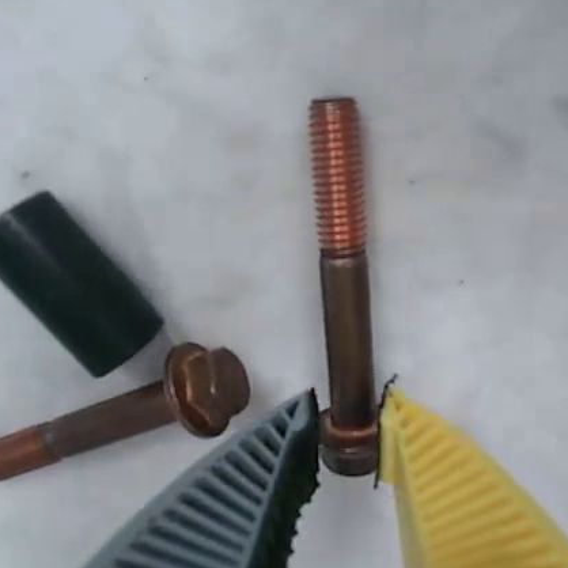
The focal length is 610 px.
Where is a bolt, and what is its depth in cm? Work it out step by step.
Position in the image: (341, 257)
Edges: (337, 98), (351, 475)
Span in the image = √((351 - 337)² + (475 - 98)²) = 377 px
True span ≈ 7.5 cm
Depth = focal length · true span / span in the image = 610 · 7.5 / 377 = 12.1 cm
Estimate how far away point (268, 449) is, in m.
0.111
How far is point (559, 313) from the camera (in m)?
0.133
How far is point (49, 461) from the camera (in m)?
0.147
